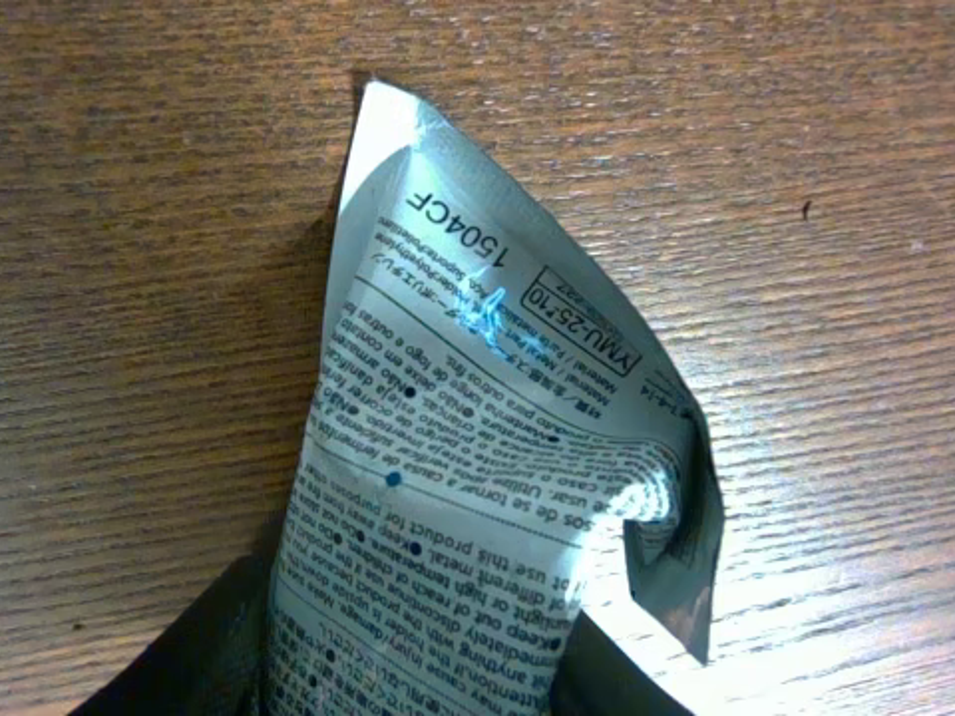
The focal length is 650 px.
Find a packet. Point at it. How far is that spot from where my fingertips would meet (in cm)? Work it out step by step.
Where the fingertips would meet: at (382, 592), depth ~ 9.5 cm
Packet: at (506, 428), depth ~ 7.9 cm
Forward = object depth - fingertip depth = 7.9 - 9.5 = -1.6 cm
Right of the fingertips ~ 1.5 cm
Down from the fingertips ~ -2.6 cm
Total distance = sqrt(forward**2 + right**2 + down**2) = sqrt((-1.6)**2 + 1.5**2 + (-2.6)**2) = 3.4 cm
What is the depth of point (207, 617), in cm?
7.3
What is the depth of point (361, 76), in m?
0.080
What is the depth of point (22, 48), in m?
0.073
